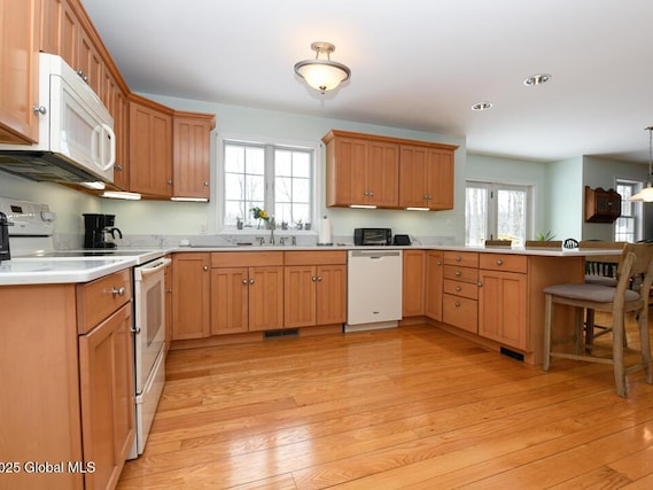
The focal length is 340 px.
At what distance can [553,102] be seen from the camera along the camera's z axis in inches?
138

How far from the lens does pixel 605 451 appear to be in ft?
4.90

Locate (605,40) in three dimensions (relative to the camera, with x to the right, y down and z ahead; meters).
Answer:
(2.04, -1.49, 2.37)

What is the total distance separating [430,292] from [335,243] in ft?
4.05

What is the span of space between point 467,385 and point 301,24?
2.69m

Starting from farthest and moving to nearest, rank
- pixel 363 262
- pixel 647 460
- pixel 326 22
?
pixel 363 262, pixel 326 22, pixel 647 460

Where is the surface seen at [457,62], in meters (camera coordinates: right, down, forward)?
(1.09, -1.52, 2.76)

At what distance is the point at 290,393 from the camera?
2157 millimetres

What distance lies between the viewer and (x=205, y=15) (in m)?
2.25

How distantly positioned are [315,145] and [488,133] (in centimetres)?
250

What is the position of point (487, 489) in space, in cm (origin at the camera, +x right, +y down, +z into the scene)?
(64, 96, 130)

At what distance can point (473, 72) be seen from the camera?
2.93 meters

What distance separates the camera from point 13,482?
3.11 feet

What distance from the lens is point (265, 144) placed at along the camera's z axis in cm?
385

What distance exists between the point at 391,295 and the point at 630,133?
164 inches

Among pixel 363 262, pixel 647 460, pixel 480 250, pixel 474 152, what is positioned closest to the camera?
pixel 647 460

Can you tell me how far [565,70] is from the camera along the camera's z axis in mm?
2834

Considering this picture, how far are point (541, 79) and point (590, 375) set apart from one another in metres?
2.54

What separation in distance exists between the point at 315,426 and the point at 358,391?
460mm

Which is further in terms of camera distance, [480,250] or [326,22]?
[480,250]

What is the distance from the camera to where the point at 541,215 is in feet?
20.1

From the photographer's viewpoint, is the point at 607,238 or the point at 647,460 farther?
the point at 607,238

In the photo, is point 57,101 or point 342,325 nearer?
point 57,101
